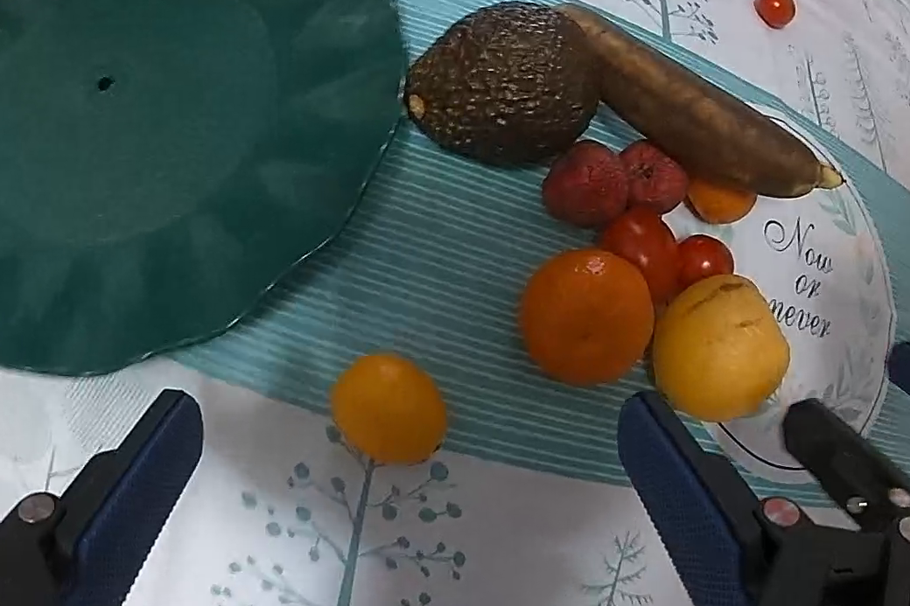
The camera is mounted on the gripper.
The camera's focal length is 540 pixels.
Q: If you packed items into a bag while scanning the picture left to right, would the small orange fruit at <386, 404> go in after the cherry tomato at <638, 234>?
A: No
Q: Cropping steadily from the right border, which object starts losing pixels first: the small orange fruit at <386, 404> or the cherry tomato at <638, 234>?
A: The cherry tomato
